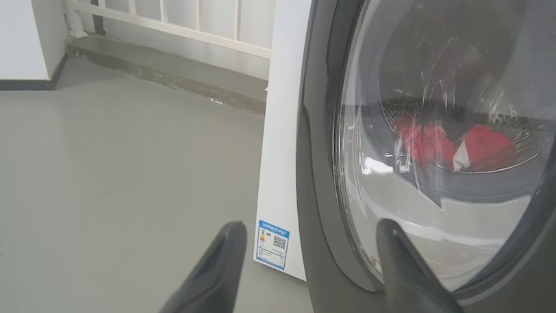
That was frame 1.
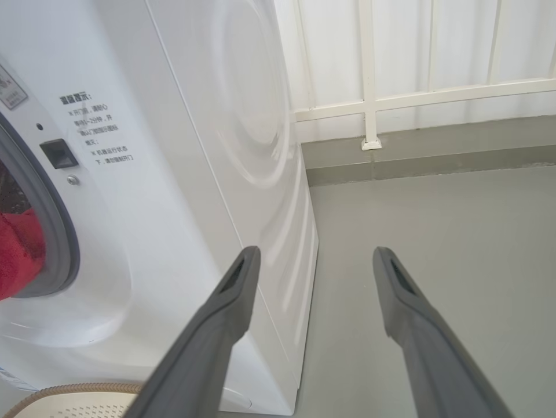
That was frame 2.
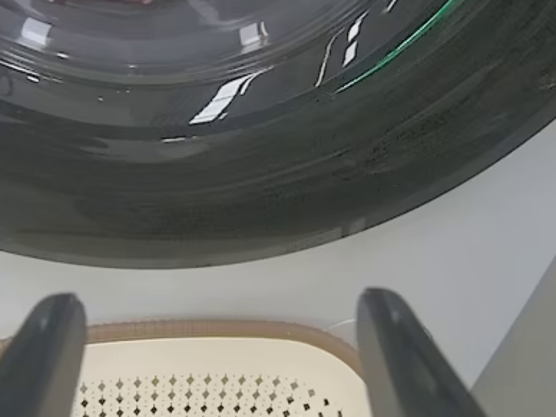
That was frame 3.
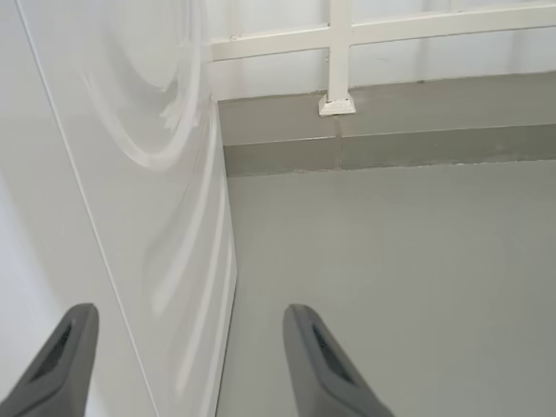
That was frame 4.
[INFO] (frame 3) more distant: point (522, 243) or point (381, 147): Point (522, 243)
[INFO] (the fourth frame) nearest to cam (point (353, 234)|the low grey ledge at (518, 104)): Point (353, 234)
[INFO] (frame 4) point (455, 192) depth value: 0.98 m
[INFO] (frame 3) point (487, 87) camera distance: 0.35 m
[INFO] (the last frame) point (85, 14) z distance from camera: 0.24 m
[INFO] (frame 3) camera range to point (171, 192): 0.37 m
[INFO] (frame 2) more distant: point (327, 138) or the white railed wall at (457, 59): Point (327, 138)
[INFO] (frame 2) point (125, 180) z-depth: 0.22 m
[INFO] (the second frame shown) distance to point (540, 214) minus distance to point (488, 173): -0.23 m
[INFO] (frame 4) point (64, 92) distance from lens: 0.21 m
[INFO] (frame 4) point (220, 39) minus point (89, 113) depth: 0.90 m
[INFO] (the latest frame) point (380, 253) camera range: 0.83 m
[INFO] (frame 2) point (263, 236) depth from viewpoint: 0.38 m
